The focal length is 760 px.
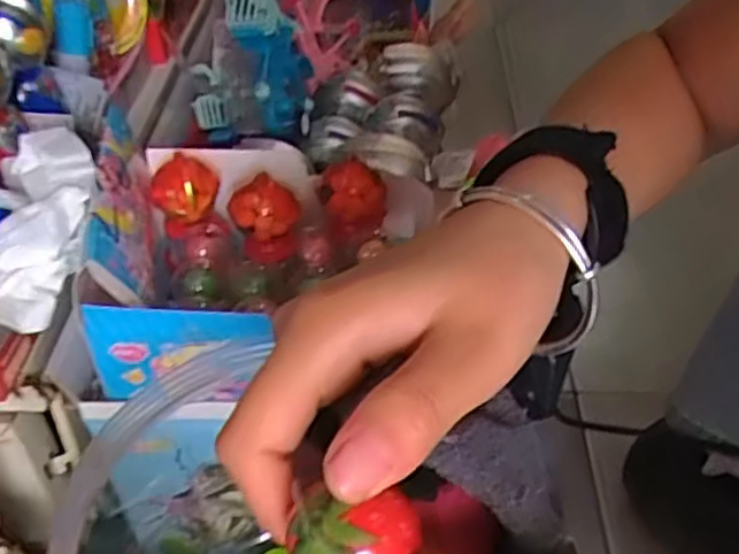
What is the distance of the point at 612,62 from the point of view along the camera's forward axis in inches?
14.35

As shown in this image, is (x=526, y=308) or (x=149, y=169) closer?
(x=526, y=308)

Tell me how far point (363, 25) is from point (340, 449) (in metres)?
0.74

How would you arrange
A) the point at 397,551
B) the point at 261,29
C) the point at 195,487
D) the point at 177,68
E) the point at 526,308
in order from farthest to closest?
the point at 177,68 → the point at 261,29 → the point at 195,487 → the point at 526,308 → the point at 397,551

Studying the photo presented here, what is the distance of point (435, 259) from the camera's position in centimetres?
20.9

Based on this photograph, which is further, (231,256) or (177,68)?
(177,68)

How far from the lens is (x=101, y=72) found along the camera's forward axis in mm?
640

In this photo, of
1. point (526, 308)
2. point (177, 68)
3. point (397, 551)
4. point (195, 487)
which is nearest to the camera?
point (397, 551)

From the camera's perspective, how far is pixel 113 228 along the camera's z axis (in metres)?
0.40

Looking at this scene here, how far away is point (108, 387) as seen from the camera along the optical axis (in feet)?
1.42

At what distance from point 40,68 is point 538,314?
0.41m

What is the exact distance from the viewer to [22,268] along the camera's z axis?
42.2cm

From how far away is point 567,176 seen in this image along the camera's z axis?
0.861 ft

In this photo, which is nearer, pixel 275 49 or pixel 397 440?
pixel 397 440

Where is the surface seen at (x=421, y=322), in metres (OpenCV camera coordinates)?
(0.013, 0.012, 0.197)

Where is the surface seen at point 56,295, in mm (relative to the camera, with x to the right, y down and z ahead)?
(-170, 10, 411)

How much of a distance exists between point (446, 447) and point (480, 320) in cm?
3.4

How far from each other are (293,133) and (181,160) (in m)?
0.19

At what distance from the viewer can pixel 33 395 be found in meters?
0.43

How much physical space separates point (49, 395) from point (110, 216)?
0.380 ft

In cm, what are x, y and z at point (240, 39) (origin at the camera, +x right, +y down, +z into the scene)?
(-10.0, -18.5, 59.3)

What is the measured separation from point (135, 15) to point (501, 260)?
60.0cm

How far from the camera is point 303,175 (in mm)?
503
